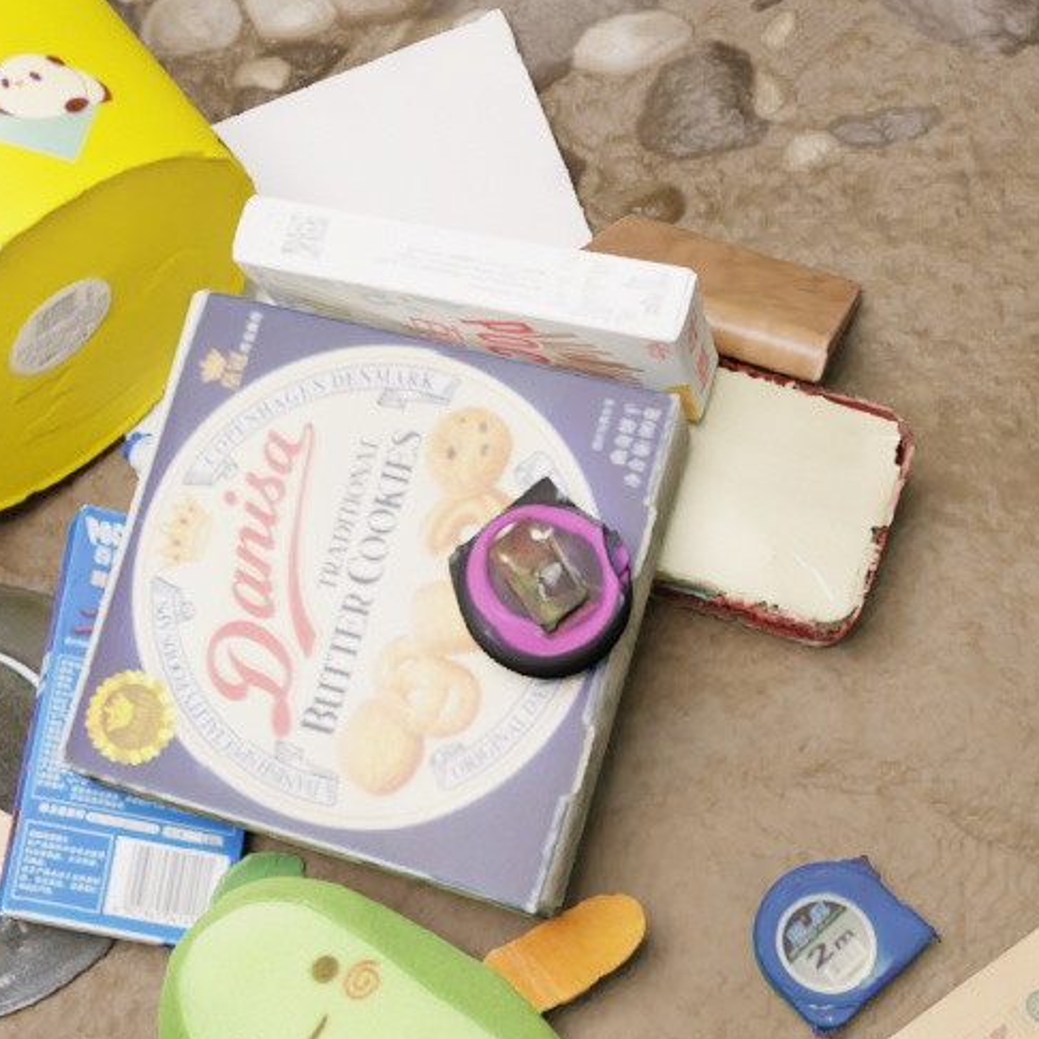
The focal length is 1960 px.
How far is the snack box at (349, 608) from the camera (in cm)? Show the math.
Opposite edges: (445, 343), (308, 849)
True size ≈ 18.3 cm
Apparent size = sqrt((445 - 308)^2 + (849 - 343)^2) = 524 px
Depth = focal length * true size / apparent size = 1960 * 18.3 / 524 = 68.5 cm
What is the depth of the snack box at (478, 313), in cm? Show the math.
Opposite edges: (238, 222), (718, 355)
True size ≈ 17.2 cm
Apparent size = sqrt((718 - 238)^2 + (355 - 222)^2) = 498 px
Depth = focal length * true size / apparent size = 1960 * 17.2 / 498 = 67.7 cm
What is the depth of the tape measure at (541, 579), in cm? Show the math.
Opposite edges: (491, 520), (606, 658)
True size ≈ 5.8 cm
Apparent size = sqrt((606 - 491)^2 + (658 - 520)^2) = 180 px
Depth = focal length * true size / apparent size = 1960 * 5.8 / 180 = 63.2 cm
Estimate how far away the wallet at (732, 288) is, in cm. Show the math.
Opposite edges: (587, 245), (848, 325)
True size ≈ 10.3 cm
Apparent size = sqrt((848 - 587)^2 + (325 - 245)^2) = 273 px
Depth = focal length * true size / apparent size = 1960 * 10.3 / 273 = 73.9 cm
